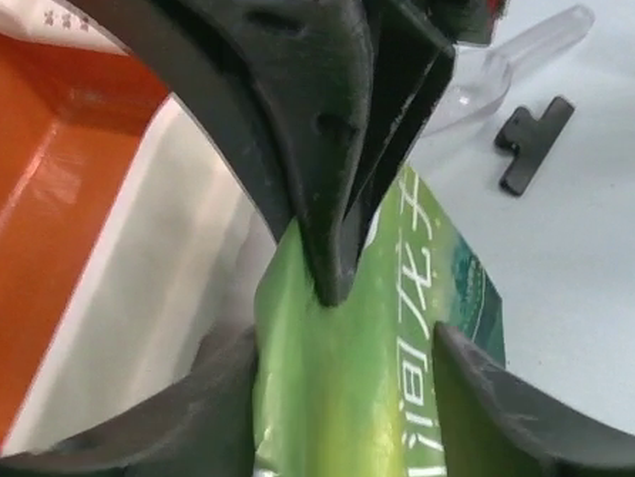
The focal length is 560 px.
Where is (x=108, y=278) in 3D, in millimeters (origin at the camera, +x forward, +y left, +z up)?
(292, 107, -21)

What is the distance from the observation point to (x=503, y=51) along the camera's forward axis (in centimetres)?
50.9

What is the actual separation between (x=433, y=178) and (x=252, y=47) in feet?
1.296

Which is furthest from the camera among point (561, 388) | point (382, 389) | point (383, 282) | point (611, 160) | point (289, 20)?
point (611, 160)

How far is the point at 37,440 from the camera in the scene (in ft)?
0.866

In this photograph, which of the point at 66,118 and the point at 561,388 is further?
the point at 66,118

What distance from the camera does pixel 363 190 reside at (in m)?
0.154

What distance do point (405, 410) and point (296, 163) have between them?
0.124 m

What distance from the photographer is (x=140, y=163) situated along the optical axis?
12.34 inches

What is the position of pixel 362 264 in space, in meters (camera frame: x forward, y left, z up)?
(0.199, -0.017, -0.009)

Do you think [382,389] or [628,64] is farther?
[628,64]

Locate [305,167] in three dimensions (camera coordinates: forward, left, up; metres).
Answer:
(0.121, 0.002, 0.016)

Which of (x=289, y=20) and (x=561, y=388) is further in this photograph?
(x=561, y=388)

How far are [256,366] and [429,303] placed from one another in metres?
0.152

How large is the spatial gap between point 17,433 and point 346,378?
0.177 meters

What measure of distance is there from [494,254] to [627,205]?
0.118 m

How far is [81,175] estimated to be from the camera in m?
0.525

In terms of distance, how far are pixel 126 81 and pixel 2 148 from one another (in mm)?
128

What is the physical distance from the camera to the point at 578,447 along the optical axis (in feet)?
0.223

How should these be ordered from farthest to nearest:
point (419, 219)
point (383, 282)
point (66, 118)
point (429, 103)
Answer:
point (66, 118) > point (419, 219) > point (383, 282) > point (429, 103)

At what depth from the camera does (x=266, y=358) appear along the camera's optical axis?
0.125 m

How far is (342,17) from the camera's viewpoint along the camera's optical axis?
0.248 feet

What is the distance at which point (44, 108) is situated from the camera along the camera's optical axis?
54.5 cm
